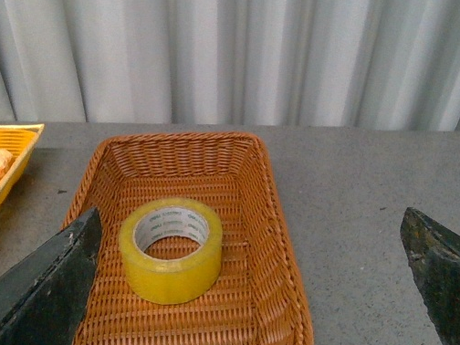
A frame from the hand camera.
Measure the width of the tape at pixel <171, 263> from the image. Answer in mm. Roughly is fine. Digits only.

100

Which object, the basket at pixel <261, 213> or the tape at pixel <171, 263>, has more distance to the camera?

basket

